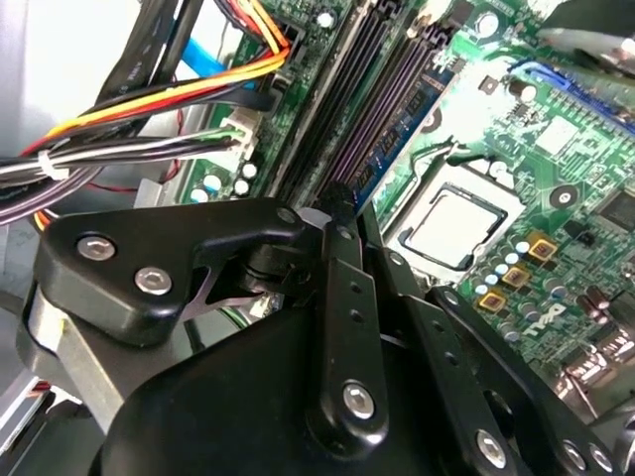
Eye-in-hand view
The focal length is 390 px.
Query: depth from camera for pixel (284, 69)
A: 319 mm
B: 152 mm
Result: B
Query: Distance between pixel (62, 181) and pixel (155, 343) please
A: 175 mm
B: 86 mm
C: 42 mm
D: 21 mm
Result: B
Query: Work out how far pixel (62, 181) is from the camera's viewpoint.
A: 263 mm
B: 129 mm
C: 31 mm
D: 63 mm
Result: B
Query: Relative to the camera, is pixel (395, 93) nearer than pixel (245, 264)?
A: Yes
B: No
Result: B
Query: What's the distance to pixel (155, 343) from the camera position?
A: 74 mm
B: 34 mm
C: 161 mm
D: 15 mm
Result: A
